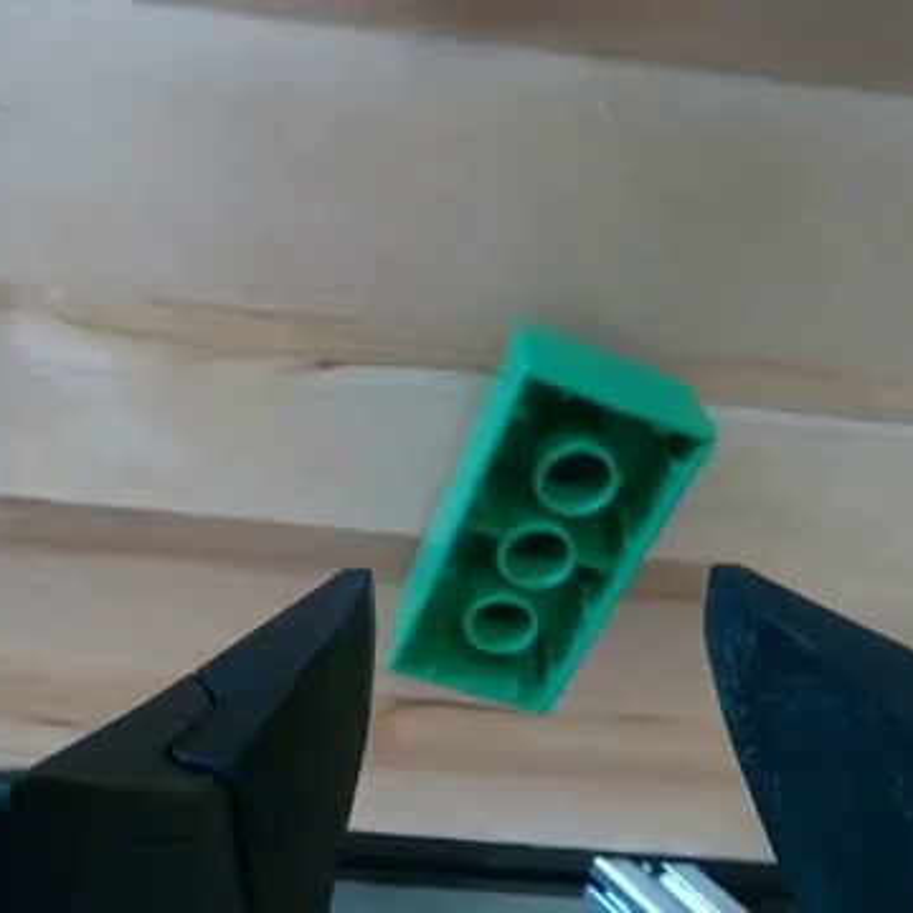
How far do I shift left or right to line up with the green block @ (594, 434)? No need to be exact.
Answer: Close to 9 millimeters to the right.
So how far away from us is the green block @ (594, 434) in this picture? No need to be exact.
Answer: 131 millimeters or so.
